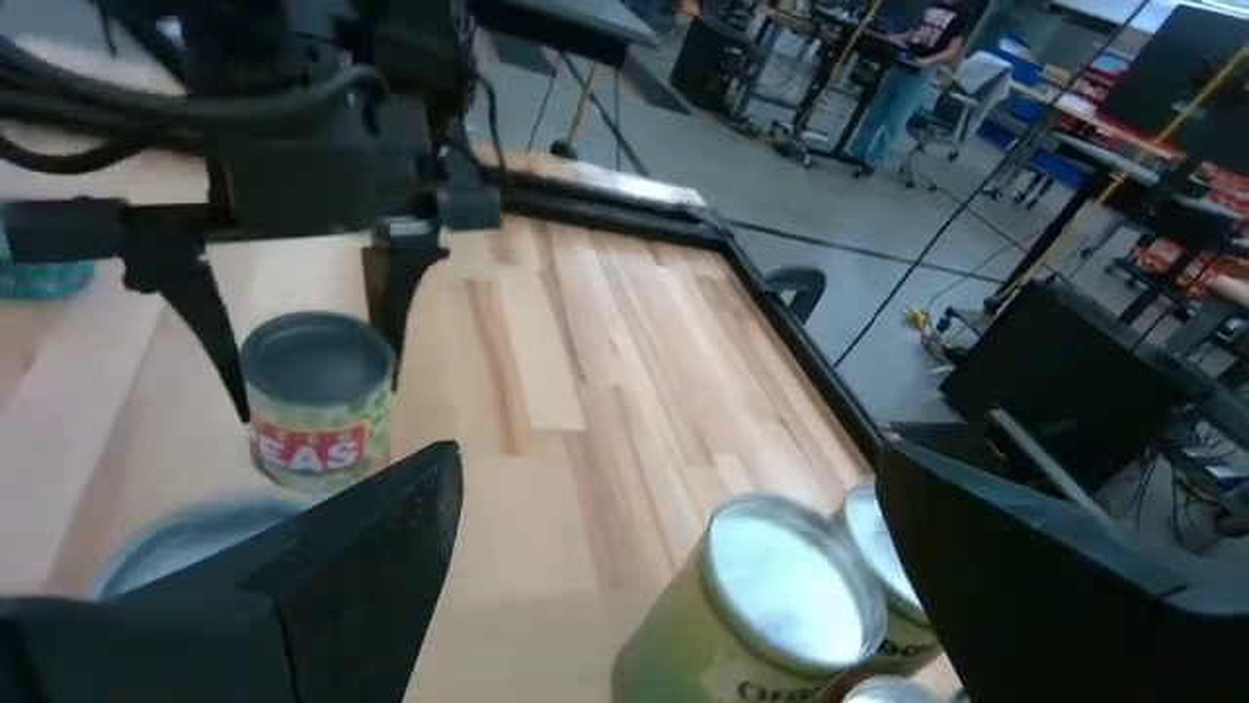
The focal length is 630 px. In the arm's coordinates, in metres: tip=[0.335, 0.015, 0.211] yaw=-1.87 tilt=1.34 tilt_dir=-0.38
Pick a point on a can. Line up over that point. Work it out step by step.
Can: at (765, 618)
Spot straight below the gripper: below the image
Offset right in the image ~ 0.067 m
Offset up in the image ~ 0.037 m
Image right, in the arm's axes = (cos(yaw), sin(yaw)) = (cos(-1.87), sin(-1.87)) = (-0.295, -0.956)
Image up, in the arm's axes = (-sin(yaw), cos(yaw)) = (0.956, -0.295)
Move = offset right * image right + offset up * image up = 0.067 * (-0.295, -0.956) + 0.037 * (0.956, -0.295) = (0.016, -0.075) m
Target = tip + move = (0.335, 0.015) + (0.016, -0.075) = (0.351, -0.060) m
Length of the move = sqrt(0.016**2 + (-0.075)**2) = 0.077 m
Already lined up (within 0.02 m)? 0.077 >= 0.02, so no
